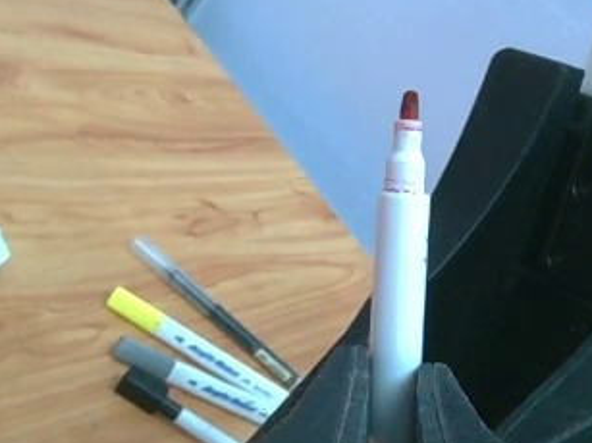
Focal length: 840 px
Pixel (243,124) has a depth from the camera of 72 centimetres.
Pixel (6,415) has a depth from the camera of 38 centimetres.
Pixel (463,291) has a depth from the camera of 18 centimetres.
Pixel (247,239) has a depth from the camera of 59 centimetres.
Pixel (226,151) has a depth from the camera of 67 centimetres.
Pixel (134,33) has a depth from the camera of 71 centimetres.
